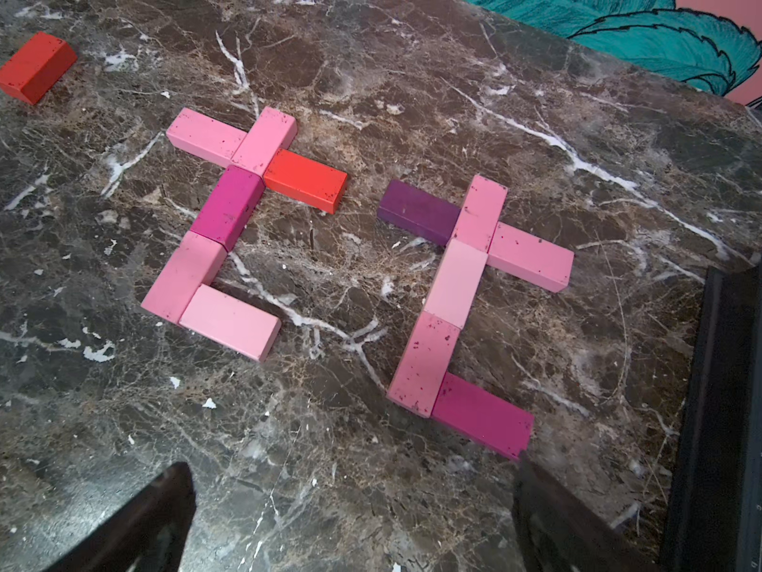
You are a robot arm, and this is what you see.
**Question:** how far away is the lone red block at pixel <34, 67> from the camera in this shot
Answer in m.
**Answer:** Somewhere near 0.273 metres.

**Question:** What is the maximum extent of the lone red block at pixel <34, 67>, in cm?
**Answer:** About 6.4 centimetres.

